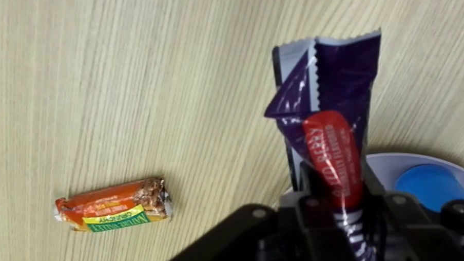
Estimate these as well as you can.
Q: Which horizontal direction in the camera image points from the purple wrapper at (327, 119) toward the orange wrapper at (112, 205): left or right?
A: left
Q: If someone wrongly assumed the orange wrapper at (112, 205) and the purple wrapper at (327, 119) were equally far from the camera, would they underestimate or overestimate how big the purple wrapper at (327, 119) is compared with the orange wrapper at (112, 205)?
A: overestimate
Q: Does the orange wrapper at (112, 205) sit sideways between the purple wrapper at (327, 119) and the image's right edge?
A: no
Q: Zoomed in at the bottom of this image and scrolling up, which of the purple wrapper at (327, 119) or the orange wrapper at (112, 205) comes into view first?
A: the orange wrapper
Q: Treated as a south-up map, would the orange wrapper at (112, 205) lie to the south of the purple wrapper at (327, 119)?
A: no
